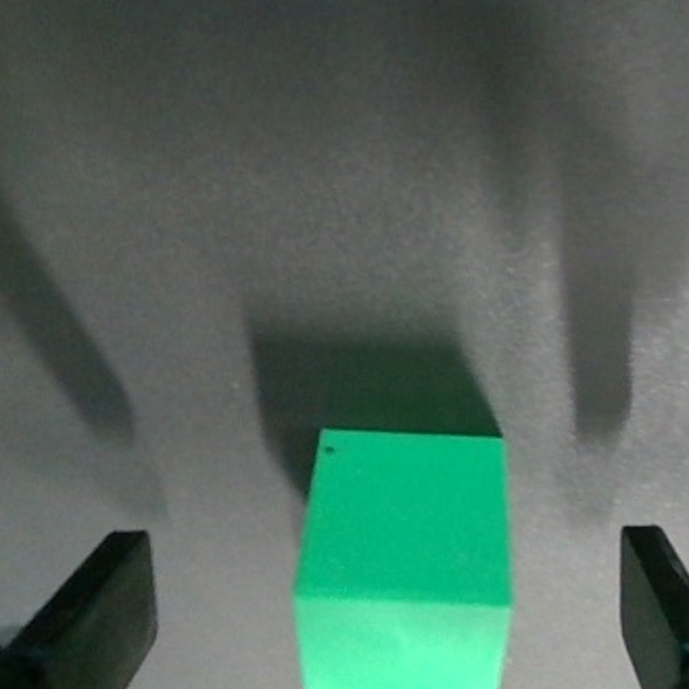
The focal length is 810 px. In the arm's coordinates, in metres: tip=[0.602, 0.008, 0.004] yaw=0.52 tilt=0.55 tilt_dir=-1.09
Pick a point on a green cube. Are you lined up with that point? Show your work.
Green cube: pixel (404, 581)
Where the gripper would land: (389, 582)
Gap right in the image ≈ 0.005 m
Gap up in the image ≈ 0.033 m
Image right, in the arm's axes = (cos(yaw), sin(yaw)) = (cos(0.52), sin(0.52)) = (0.868, 0.497)
Image up, in the arm's axes = (-sin(yaw), cos(yaw)) = (-0.497, 0.868)
Move = gap right × image right + gap up × image up = 0.005 × (0.868, 0.497) + 0.033 × (-0.497, 0.868) = (-0.012, 0.031) m
Goal = tip + move = (0.602, 0.008) + (-0.012, 0.031) = (0.590, 0.039) m
Distance to move = √((-0.012)² + 0.031²) = 0.033 m
Lined up (within 0.02 m)? 0.033 ≥ 0.02, so no
